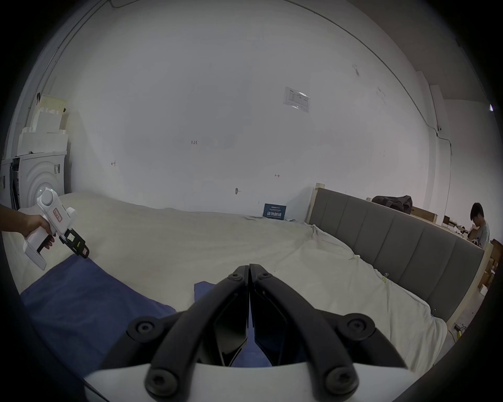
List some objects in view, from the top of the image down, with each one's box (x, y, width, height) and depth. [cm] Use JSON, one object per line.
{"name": "beige bed sheet", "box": [3, 193, 444, 182], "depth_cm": 42.5}
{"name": "dark blue sign", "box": [263, 204, 23, 16], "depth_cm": 111.5}

